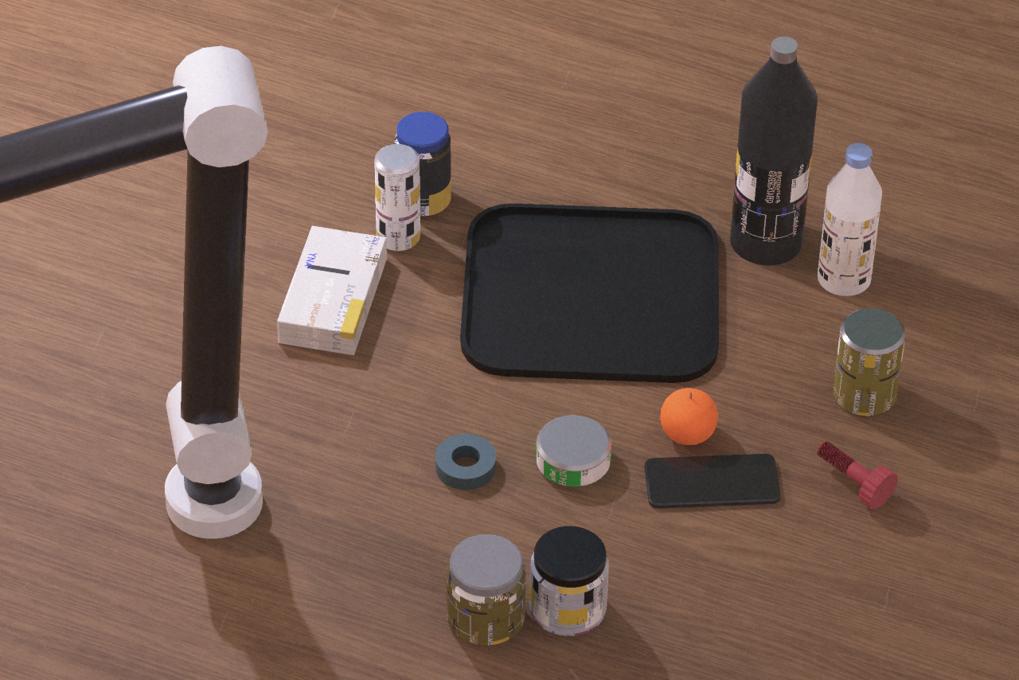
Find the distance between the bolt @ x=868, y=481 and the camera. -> about 3.70 metres
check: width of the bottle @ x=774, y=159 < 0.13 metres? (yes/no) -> yes
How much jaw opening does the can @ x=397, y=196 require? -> about 0.05 metres
